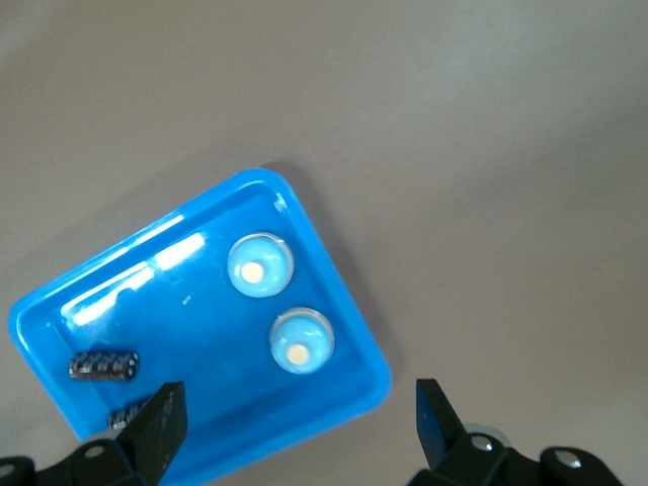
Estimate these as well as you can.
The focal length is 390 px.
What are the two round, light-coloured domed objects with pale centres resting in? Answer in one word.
Tray
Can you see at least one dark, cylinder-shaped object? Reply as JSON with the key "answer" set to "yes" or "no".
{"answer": "yes"}
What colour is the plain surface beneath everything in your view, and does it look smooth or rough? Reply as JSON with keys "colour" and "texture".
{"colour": "greyish beige", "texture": "smooth"}
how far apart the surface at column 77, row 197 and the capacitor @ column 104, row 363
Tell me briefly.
Approximately 174 mm.
